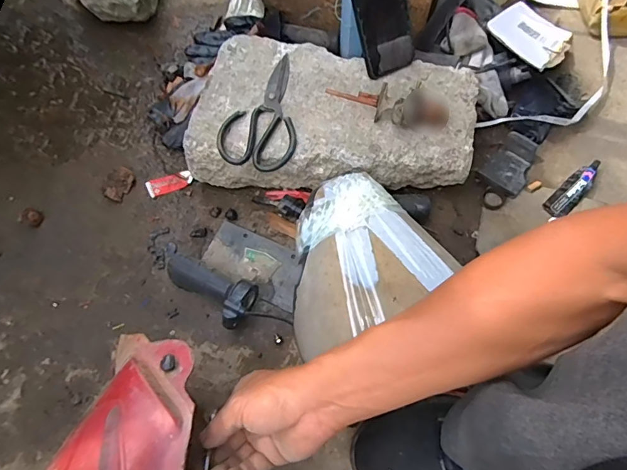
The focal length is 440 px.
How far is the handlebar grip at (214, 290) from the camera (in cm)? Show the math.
Edge pixels: (166, 267), (255, 302)
Physical size ≈ 13.4 cm
Size in pixels = √((255 - 166)² + (302 - 267)²) = 96 px
Depth = focal length · physical size / size in pixels = 440 · 13.4 / 96 = 61.4 cm
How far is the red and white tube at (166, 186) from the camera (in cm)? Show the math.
Edge pixels: (147, 191), (192, 176)
Physical size ≈ 7.8 cm
Size in pixels = √((192 - 147)² + (191 - 176)²) = 47 px
Depth = focal length · physical size / size in pixels = 440 · 7.8 / 47 = 73.0 cm
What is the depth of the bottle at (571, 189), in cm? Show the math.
Edge pixels: (548, 215), (600, 162)
Physical size ≈ 11.7 cm
Size in pixels = √((600 - 548)² + (215 - 162)²) = 74 px
Depth = focal length · physical size / size in pixels = 440 · 11.7 / 74 = 69.6 cm
